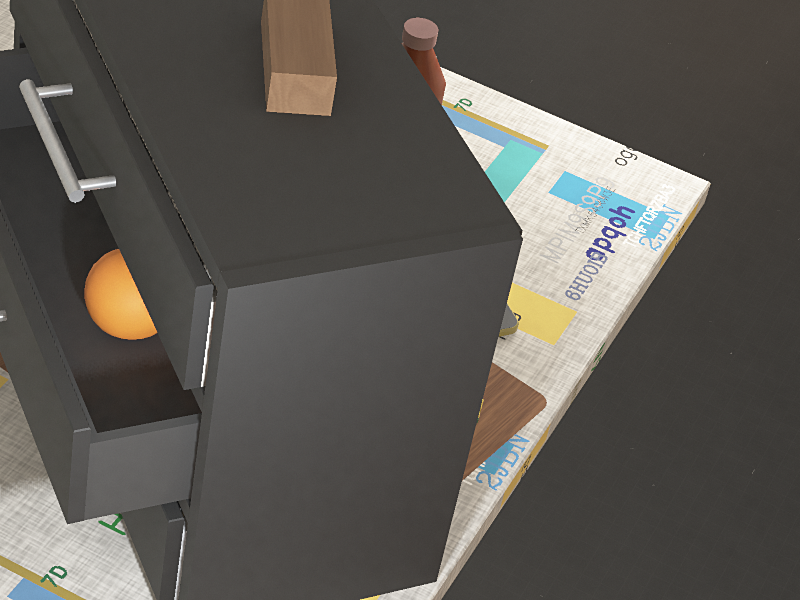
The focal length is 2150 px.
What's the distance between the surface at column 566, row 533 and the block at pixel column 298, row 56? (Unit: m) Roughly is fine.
1.4
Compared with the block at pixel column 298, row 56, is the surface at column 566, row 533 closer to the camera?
nope
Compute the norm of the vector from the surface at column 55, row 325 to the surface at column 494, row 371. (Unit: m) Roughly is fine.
0.4
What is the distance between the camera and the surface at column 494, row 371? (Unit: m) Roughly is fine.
1.8
